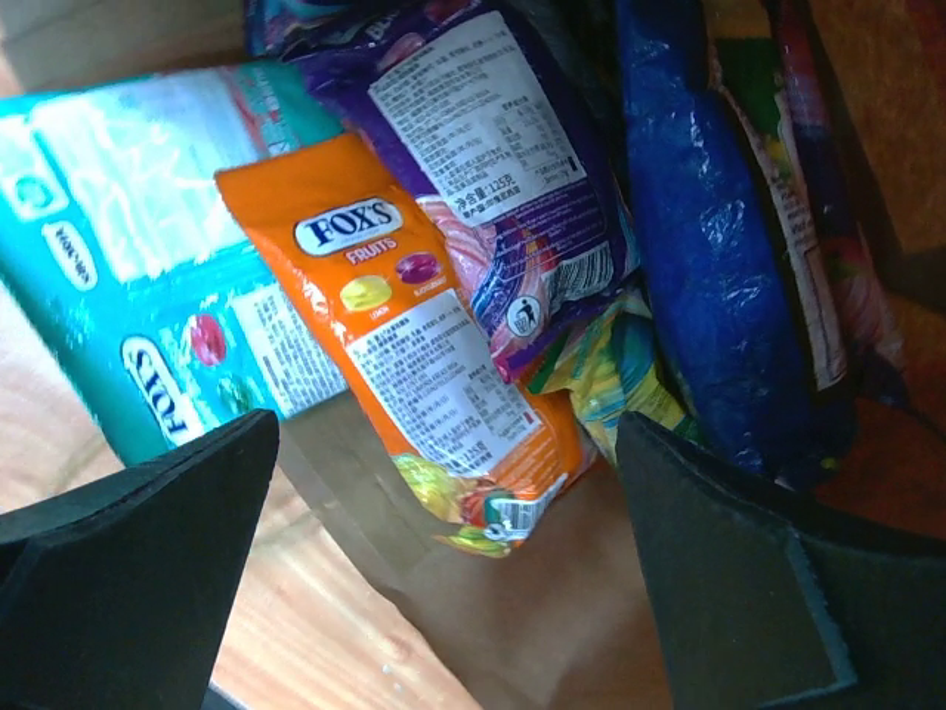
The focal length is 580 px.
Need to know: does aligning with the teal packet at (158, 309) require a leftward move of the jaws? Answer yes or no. Yes
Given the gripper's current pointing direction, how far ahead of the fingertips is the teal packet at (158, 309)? Approx. 54 millimeters
